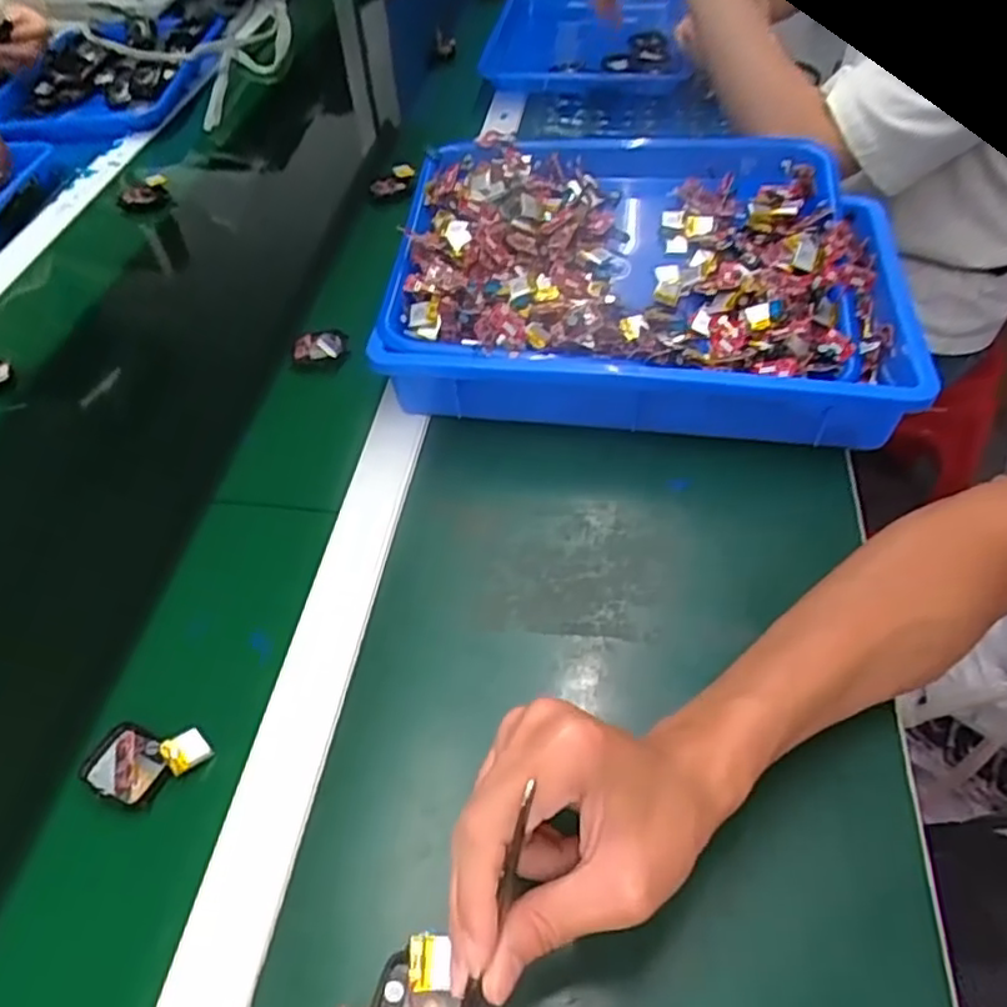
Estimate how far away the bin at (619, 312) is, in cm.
58.3
